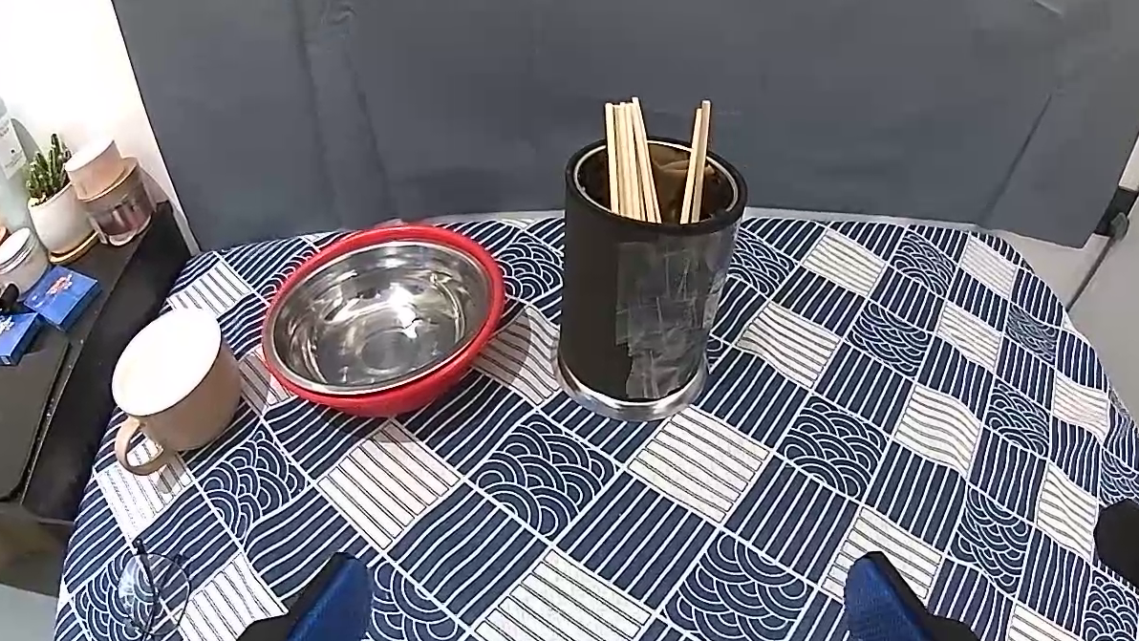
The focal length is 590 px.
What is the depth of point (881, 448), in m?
0.411
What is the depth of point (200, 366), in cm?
33.4
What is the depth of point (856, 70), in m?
0.451
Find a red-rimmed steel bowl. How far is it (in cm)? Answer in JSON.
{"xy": [370, 329], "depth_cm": 42.7}
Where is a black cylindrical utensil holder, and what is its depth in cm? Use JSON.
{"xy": [641, 286], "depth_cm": 32.4}
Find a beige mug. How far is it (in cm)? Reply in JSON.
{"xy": [174, 376], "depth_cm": 32.7}
